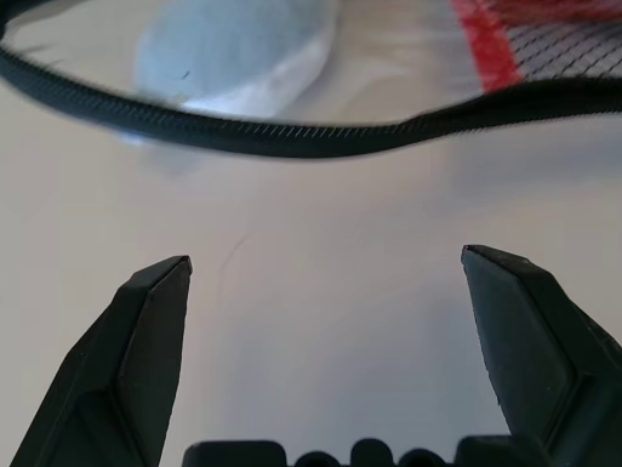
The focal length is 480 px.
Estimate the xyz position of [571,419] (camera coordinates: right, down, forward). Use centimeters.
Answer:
(4.1, 2.9, 7.6)

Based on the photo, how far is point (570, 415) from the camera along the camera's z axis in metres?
0.076

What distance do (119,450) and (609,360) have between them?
81mm

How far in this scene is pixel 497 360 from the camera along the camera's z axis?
9.9cm

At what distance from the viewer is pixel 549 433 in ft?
0.260

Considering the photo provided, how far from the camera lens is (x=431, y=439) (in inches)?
5.50

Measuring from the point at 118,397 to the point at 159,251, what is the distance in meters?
0.120

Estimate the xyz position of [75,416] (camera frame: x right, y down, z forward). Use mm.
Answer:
(-36, 28, 70)

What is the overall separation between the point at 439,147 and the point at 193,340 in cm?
11.8

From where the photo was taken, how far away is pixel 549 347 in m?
0.080

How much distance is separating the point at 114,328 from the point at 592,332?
0.083 metres

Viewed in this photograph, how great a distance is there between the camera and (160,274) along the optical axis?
104 millimetres

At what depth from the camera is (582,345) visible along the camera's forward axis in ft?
0.254

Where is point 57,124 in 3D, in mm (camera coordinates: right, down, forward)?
(-132, -57, 245)

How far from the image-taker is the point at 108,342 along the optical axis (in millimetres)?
82

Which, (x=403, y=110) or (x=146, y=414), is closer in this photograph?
(x=146, y=414)

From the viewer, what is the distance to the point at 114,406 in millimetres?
75

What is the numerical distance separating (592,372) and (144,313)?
7.7 centimetres

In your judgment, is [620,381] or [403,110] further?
[403,110]

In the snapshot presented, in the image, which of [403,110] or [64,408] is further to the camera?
[403,110]
